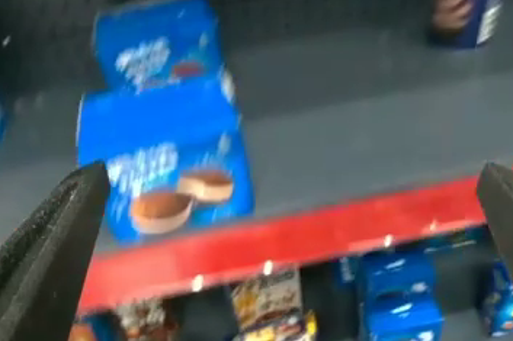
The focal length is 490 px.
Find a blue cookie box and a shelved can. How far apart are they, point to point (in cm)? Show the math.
Blue cookie box: pixel (157, 32), depth ≈ 41.6 cm
Shelved can: pixel (470, 0), depth ≈ 46.6 cm
Offset across the image ≈ 29.6 cm
Depth offset = 46.6 − 41.6 = 5.0 cm
Total distance = √(offset across the image² + depth offset²) = √(29.6² + 5.0²) = 30.0 cm
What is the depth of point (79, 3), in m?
0.51
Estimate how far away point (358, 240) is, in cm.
37.6
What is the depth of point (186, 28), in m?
0.42
